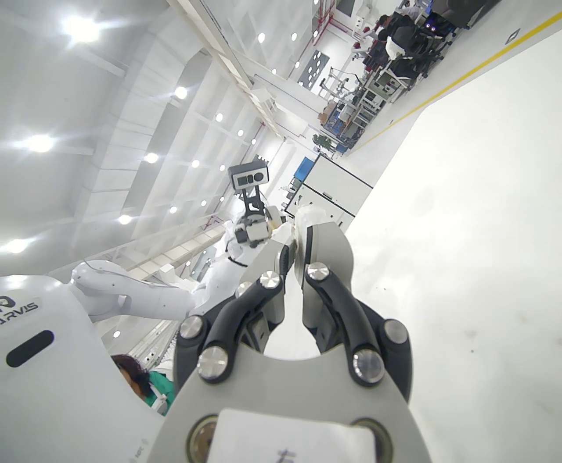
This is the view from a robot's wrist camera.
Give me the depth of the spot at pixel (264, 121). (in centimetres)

670 cm or so.

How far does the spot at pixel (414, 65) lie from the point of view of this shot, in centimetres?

It's about 424 cm away.

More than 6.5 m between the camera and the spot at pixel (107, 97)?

no

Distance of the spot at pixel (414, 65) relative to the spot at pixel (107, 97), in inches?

My estimate is 223 in.

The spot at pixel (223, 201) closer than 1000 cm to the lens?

yes

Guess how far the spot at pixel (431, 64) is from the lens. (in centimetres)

Estimated at 411 cm.

